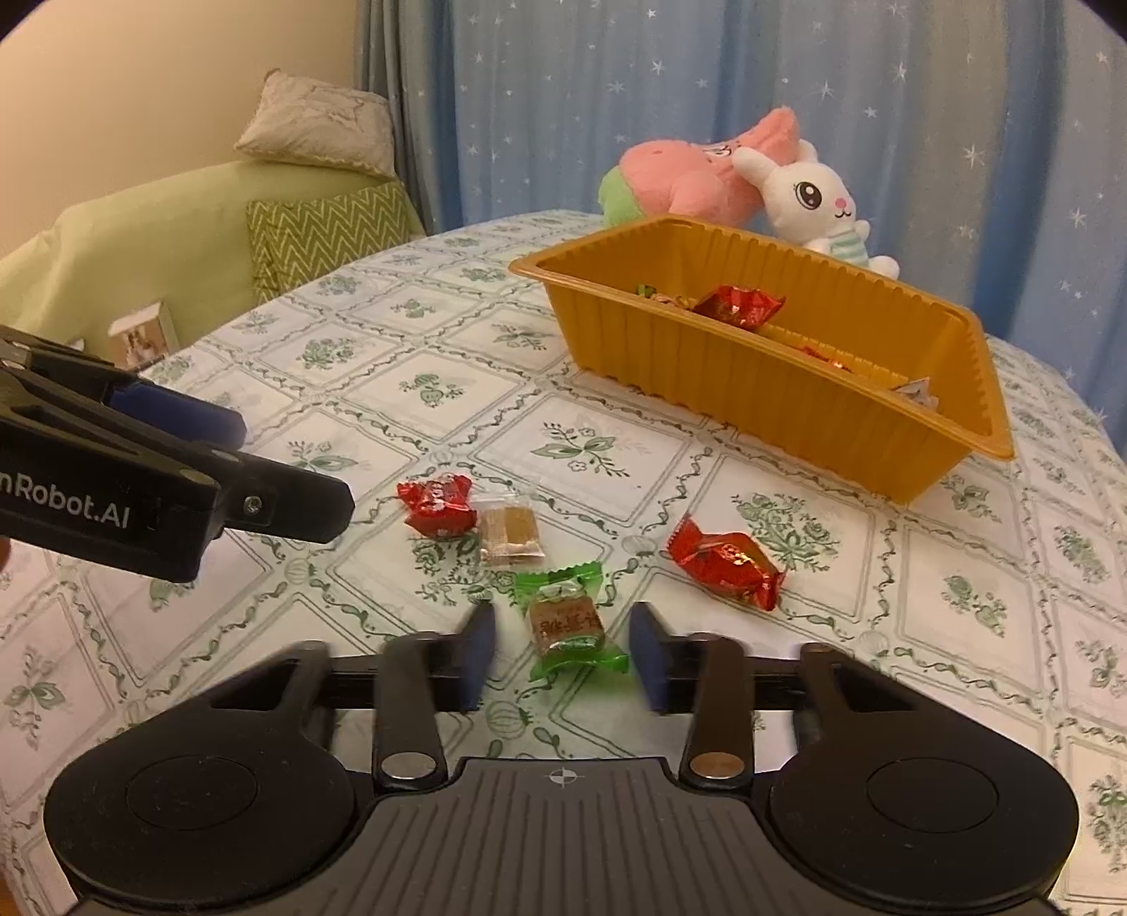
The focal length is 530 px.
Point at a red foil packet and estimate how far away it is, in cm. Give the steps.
Pixel: (730, 564)
Edge pixels: (715, 591), (738, 532)
Size in the image = √((738 - 715)² + (591 - 532)²) = 63 px
Actual size ≈ 2.2 cm
Depth = focal length × actual size / size in the image = 530 × 2.2 / 63 = 18.5 cm
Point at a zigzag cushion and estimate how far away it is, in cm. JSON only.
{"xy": [299, 239], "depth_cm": 97.8}
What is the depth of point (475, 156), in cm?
111.7
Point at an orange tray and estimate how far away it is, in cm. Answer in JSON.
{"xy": [839, 421], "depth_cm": 21.6}
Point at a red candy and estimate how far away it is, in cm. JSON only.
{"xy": [737, 306], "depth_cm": 33.4}
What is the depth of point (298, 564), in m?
0.184
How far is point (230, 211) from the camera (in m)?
0.922
